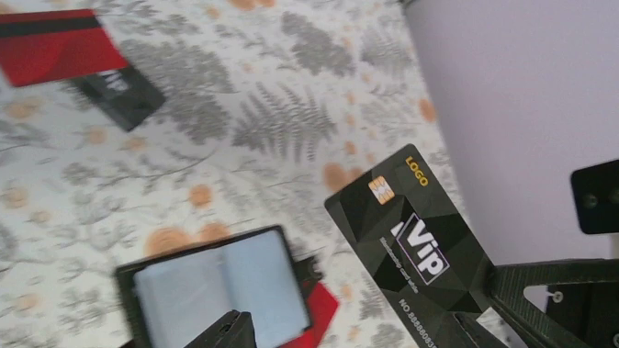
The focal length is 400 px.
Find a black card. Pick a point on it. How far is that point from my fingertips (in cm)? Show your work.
Where the fingertips would meet: pixel (349, 333), depth: about 9.5 cm
Black card: pixel (398, 218), depth: about 19.1 cm
Forward = object depth - fingertip depth = 19.1 - 9.5 = 9.6 cm
Right of the fingertips: about 2.5 cm
Down from the fingertips: about -2.0 cm
Distance = sqrt(forward^2 + right^2 + down^2) = sqrt(9.6^2 + 2.5^2 + (-2.0)^2) = 10.1 cm
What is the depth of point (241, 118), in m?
0.37
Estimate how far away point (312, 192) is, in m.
0.40
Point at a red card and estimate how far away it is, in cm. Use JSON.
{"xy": [49, 46], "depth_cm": 28.1}
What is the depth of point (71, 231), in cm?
25.8
